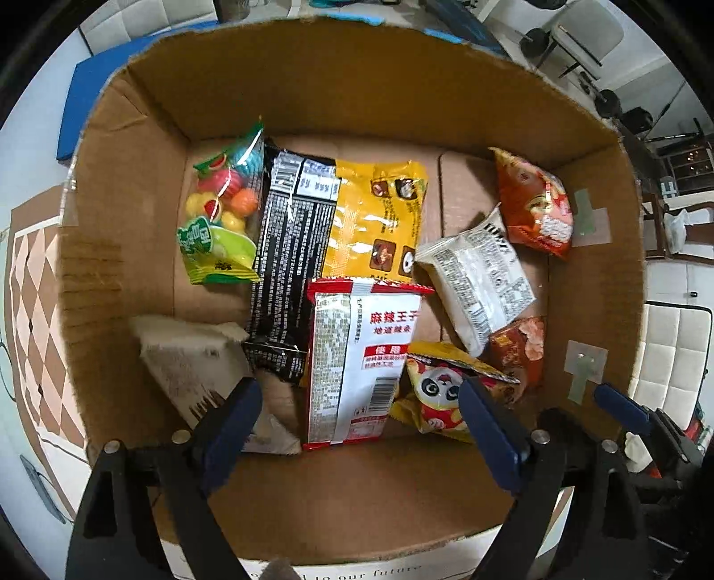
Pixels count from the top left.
[INFO] pixel (155, 250)/pixel (458, 216) farther from lens: Pixel (458, 216).
[INFO] which farther the cardboard box located at (357, 486) or pixel (474, 222): Pixel (474, 222).
[INFO] pixel (221, 478) observed depth: 6.5 centimeters.
[INFO] distance camera to pixel (548, 122): 12.3 centimeters.
[INFO] pixel (388, 135) camera range: 17.7 centimeters.
[INFO] pixel (194, 131) depth: 14.1 centimeters.
